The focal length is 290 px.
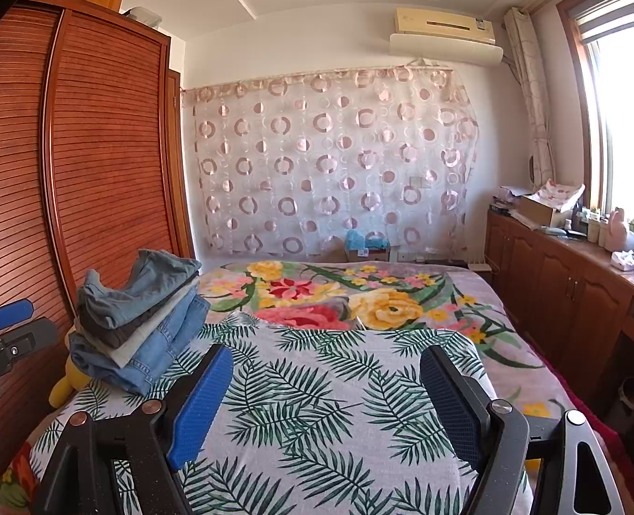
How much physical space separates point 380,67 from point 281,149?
1000mm

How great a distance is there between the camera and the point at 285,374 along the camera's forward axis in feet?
1.16

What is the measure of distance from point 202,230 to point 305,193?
0.95 m

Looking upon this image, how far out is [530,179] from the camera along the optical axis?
1.80 metres

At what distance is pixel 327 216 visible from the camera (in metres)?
2.21

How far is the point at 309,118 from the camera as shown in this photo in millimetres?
2027

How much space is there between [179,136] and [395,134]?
1.46 m

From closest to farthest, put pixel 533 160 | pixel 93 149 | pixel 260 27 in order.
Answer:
pixel 93 149, pixel 533 160, pixel 260 27

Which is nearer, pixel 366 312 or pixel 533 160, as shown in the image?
pixel 366 312

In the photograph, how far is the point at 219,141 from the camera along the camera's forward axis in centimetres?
216.2

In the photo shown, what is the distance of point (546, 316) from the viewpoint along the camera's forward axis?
47.89 inches

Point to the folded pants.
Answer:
[136, 318]

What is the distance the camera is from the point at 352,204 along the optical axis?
85.19 inches

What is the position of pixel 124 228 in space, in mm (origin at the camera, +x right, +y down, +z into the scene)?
(-762, -127, 982)

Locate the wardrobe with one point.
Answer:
(50,165)

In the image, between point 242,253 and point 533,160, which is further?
point 242,253

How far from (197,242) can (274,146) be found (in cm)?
104.5

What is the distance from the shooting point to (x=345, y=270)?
144.2 cm

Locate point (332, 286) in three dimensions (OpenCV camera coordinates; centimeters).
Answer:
(6.7, 12.3, 126.5)
